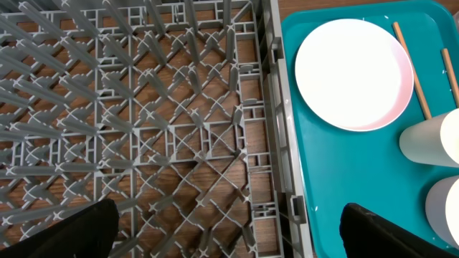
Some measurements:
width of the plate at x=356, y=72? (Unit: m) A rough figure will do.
0.18
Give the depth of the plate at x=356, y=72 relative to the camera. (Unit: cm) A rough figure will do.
38
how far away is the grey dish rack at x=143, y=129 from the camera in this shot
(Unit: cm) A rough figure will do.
34
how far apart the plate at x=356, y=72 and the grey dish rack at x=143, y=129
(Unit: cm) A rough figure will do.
35
